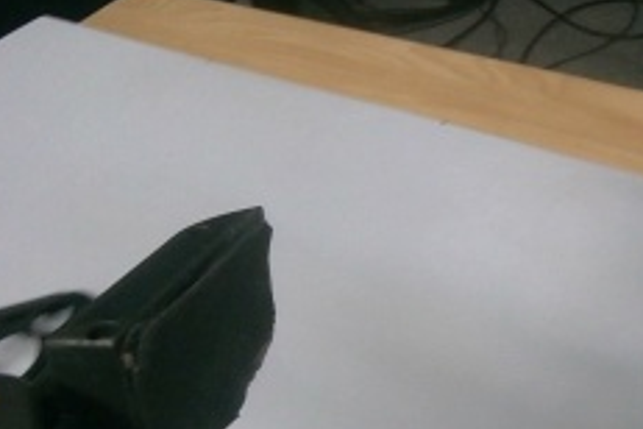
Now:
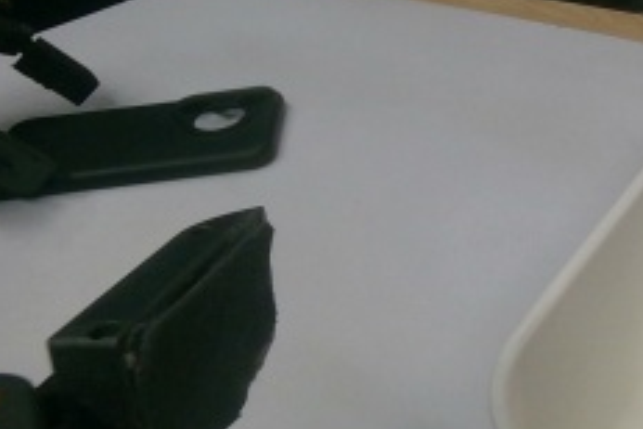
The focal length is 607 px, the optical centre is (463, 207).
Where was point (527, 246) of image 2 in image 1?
out of view
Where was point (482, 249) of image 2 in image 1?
out of view
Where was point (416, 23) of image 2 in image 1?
[269, 123]
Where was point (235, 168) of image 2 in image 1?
out of view
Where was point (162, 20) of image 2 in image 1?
out of view
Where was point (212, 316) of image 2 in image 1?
on the gripper
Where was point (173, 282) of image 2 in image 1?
on the gripper
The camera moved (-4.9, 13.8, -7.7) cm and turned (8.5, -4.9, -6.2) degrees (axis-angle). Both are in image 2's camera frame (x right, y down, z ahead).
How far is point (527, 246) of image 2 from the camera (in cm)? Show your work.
Same point in image 1: out of view, so can't triangulate
Estimated depth: about 26.3 cm
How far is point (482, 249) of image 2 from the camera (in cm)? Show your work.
Same point in image 1: out of view, so can't triangulate
Estimated depth: about 26.4 cm
